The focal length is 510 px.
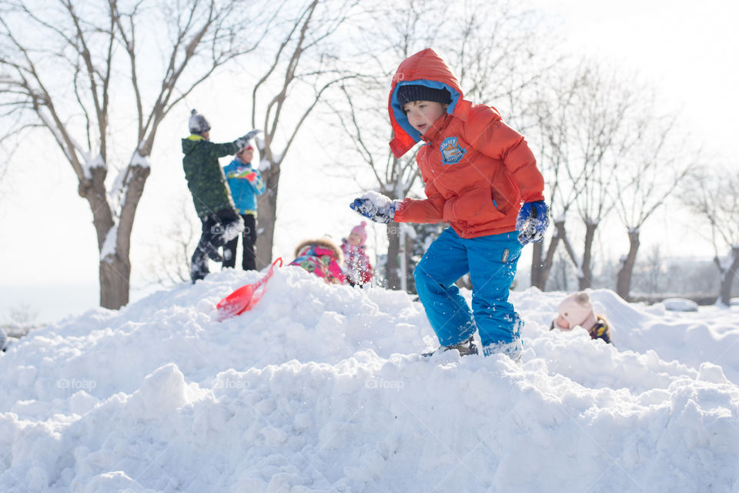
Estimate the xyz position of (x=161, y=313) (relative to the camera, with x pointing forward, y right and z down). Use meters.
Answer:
(4.80, -1.95, 0.62)

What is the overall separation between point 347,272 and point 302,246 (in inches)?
26.4

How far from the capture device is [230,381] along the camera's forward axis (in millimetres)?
2875

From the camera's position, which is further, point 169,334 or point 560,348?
point 169,334

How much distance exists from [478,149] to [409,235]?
11240mm

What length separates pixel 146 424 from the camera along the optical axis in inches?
104

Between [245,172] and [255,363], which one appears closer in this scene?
[255,363]

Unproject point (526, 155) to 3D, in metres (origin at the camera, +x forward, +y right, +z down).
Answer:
(2.60, 0.80, -0.46)

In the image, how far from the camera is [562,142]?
1667cm

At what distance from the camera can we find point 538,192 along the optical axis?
2549 mm

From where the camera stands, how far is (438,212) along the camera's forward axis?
3.02 metres

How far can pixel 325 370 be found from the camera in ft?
9.02

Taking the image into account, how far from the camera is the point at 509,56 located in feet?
45.4

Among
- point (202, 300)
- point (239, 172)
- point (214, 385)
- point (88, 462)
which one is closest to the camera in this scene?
point (88, 462)

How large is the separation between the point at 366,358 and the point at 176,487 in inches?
50.4

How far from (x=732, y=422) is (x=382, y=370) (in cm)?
143

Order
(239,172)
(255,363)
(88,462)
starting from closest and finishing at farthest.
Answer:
(88,462) → (255,363) → (239,172)

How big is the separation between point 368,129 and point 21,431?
39.1 feet

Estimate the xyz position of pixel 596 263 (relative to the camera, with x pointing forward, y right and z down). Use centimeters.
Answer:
(3347, 1478, 113)

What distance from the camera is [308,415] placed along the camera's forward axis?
97.7 inches

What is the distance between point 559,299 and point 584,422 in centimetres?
463

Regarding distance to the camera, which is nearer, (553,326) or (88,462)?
(88,462)

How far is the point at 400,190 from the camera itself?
12.8 meters
